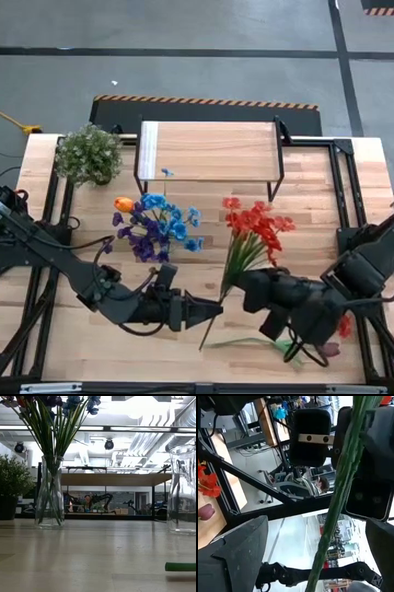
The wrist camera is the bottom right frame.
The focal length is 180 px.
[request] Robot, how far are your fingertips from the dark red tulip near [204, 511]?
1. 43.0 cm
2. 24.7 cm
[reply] 1
